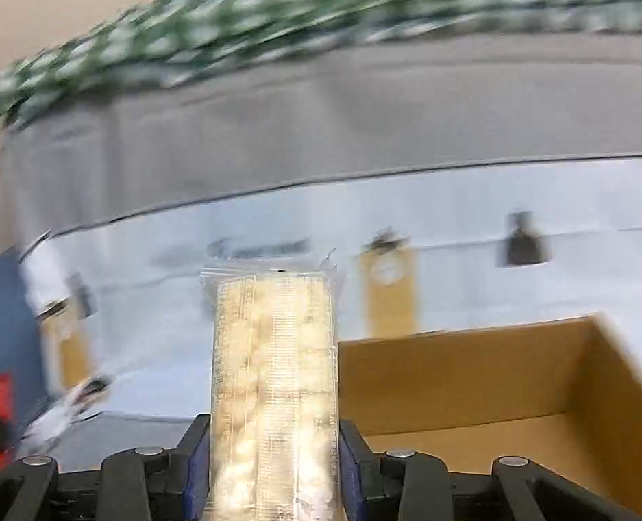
Looking at this photo, what's the depth of the surface at [255, 506], in centimeters? Reply in plain English.
I'd estimate 11.1 cm.
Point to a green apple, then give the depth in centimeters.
This image doesn't seem to have a green apple in it.
the depth at the surface at [109, 205], in centimeters? Reply in plain English.
The surface at [109, 205] sits about 64.9 cm away.
